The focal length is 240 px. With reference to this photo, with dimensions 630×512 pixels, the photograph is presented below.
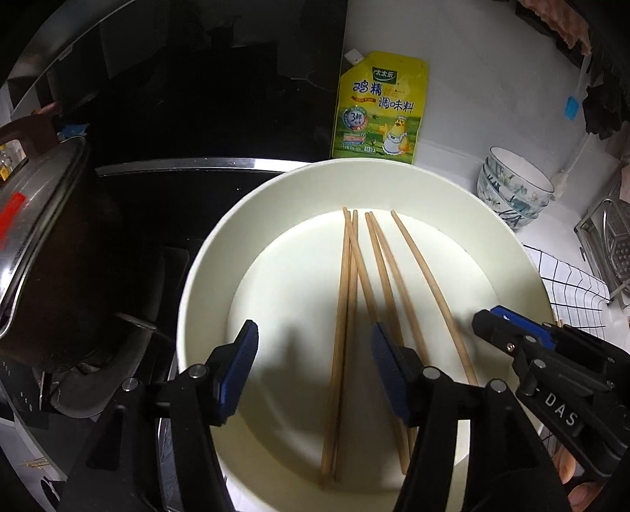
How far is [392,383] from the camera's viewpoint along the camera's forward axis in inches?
3.19

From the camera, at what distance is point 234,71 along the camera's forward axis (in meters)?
0.20

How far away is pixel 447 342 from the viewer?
0.573 ft

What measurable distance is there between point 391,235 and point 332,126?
5.92 inches

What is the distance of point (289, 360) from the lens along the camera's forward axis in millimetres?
163

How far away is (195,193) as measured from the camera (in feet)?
0.92

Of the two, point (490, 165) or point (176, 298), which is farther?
point (490, 165)

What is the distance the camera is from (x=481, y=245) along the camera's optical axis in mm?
207

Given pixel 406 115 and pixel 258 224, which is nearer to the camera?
pixel 258 224

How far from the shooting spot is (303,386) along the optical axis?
0.15 metres

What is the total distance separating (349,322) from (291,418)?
0.276ft

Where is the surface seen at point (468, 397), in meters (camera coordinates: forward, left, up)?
(0.064, -0.055, -0.048)

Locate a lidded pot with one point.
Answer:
(35, 244)

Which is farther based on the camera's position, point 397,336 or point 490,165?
point 490,165

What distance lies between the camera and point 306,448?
0.13 meters

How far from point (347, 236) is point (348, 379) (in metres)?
0.12

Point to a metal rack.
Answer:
(606,244)

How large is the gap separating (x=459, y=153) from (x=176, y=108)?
0.44 meters

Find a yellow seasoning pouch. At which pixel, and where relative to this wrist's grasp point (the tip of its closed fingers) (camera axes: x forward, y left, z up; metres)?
(380, 108), offset (0.144, -0.090, 0.250)

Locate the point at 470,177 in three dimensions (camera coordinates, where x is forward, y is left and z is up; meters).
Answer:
(0.339, -0.272, 0.151)

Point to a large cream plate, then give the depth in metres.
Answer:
(205,284), 0.141 metres
